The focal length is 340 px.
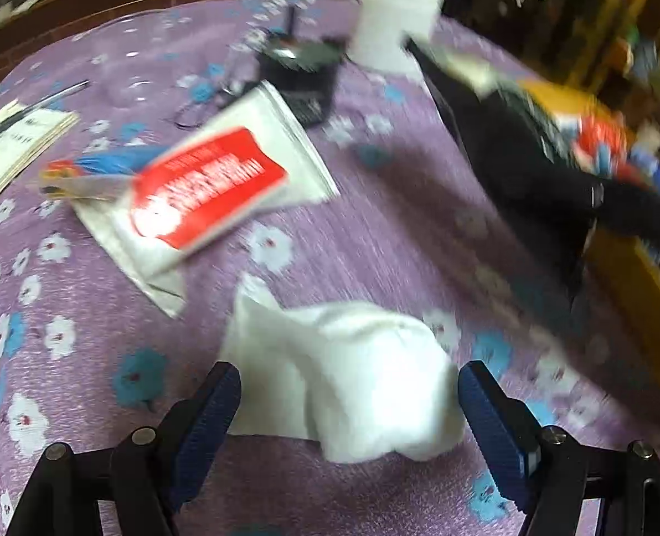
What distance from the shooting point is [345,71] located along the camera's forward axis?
284mm

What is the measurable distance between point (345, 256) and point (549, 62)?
2165 millimetres

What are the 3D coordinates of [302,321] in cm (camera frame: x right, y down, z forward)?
(-1.1, 2.1, 13.1)

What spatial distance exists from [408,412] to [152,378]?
3.88 inches

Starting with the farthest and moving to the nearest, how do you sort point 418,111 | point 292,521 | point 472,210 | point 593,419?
point 418,111
point 472,210
point 593,419
point 292,521

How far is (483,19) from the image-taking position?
232.5cm

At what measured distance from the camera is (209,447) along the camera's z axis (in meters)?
0.081

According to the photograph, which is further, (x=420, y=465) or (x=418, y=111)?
(x=418, y=111)

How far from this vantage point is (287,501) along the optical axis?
0.099 meters

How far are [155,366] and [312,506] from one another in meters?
0.080

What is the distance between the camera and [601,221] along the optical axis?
91 mm

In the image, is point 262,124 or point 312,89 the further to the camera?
point 312,89

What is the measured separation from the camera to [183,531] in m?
0.086

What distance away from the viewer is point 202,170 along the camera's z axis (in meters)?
0.136

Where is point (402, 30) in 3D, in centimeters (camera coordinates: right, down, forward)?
(6.4, -22.1, 25.5)

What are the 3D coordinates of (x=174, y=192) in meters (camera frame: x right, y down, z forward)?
(-0.064, -0.031, 0.127)

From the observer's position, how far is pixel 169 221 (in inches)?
4.93

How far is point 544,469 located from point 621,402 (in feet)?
0.440

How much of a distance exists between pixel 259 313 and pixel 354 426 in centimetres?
5.9

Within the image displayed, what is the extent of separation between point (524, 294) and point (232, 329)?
146 mm

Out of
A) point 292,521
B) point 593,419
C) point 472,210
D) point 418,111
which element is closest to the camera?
point 292,521

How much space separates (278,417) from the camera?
11.5 cm
